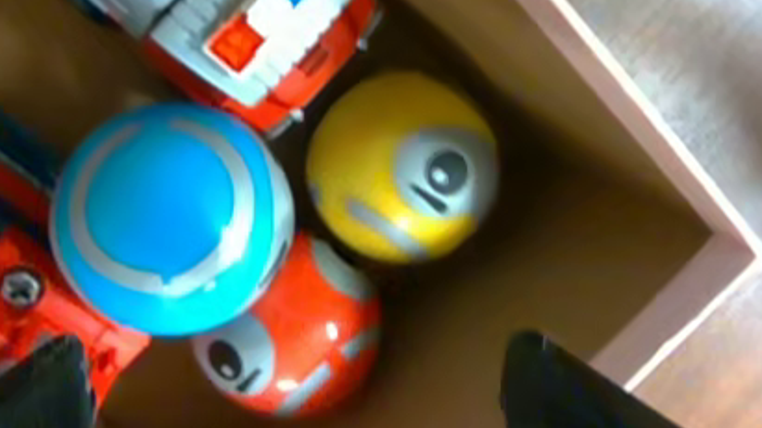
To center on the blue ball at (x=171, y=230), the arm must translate left.
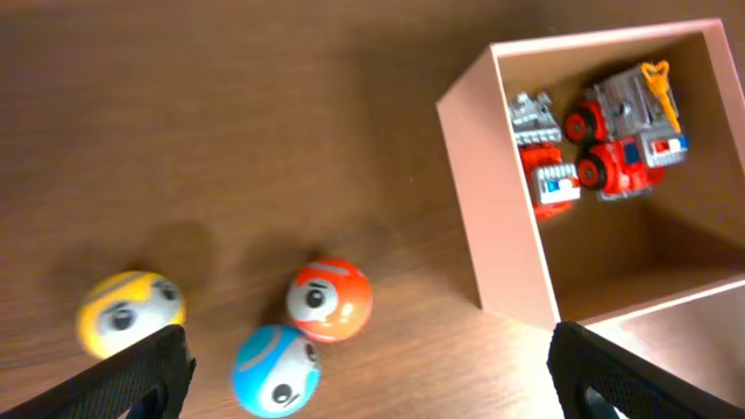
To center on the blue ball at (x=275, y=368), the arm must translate left.
